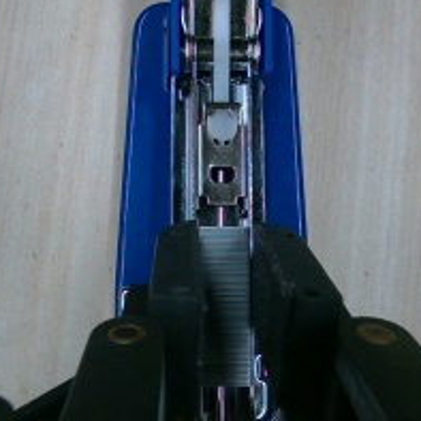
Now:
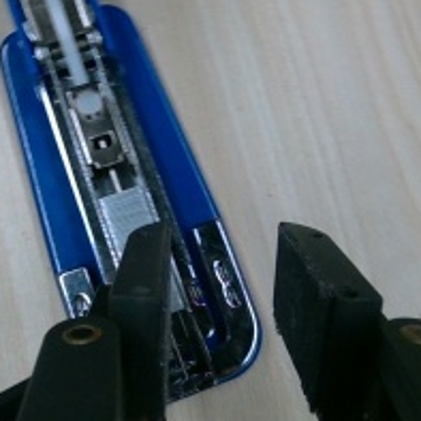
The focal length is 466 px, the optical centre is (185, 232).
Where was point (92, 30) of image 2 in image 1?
[254, 42]
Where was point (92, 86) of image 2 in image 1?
[232, 108]
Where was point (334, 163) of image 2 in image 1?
out of view
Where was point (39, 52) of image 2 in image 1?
[188, 47]
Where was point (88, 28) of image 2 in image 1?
[251, 39]
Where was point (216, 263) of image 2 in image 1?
hidden
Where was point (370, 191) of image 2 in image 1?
out of view
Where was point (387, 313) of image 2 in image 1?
out of view
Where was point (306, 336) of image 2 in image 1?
on the gripper
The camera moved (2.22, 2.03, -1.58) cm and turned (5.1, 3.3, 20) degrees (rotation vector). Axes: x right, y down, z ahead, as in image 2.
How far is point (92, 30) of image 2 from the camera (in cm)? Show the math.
Match in image 1: (254, 42)
Lens distortion: small
Without the rotation = (254, 42) rotated by (-5.1, -3.3, -20) degrees = (166, 82)
Disparity in x = 166 − 92 = 74 px
Pixels from centre = 166 − 185 = -19 px
Depth = (focal length × move right − pixels from centre × move ahead) / disparity = (466 × 2.22 − (-19) × (-1.58)) / 74 = (1034.52 − 30.02) / 74 = 1004.5 / 74 = 13.6 cm
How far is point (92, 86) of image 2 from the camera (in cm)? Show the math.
Match in image 1: (232, 108)
Lens distortion: small
Without the rotation = (232, 108) rotated by (-5.1, -3.3, -20) degrees = (168, 147)
Disparity in x = 168 − 92 = 76 px
Pixels from centre = 168 − 185 = -17 px
Depth = (focal length × move right − pixels from centre × move ahead) / disparity = (466 × 2.22 − (-17) × (-1.58)) / 76 = (1034.52 − 26.86) / 76 = 1007.66 / 76 = 13.3 cm
